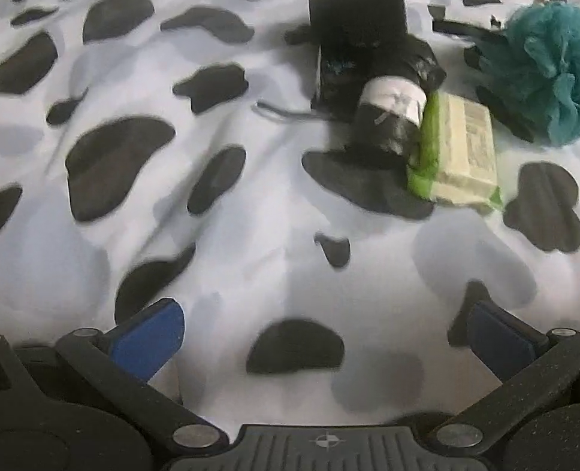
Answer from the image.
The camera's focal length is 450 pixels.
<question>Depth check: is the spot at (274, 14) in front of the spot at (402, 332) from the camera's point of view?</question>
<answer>no</answer>
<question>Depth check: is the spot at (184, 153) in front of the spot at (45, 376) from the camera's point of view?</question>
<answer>no</answer>
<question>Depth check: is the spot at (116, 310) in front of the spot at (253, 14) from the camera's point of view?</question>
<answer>yes</answer>
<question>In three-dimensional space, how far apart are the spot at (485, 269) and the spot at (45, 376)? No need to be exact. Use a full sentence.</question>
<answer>The segment joining the spot at (485, 269) and the spot at (45, 376) has a length of 9 inches.</answer>
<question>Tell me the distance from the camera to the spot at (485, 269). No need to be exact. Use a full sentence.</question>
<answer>The z-distance from the camera to the spot at (485, 269) is 10 inches.</answer>
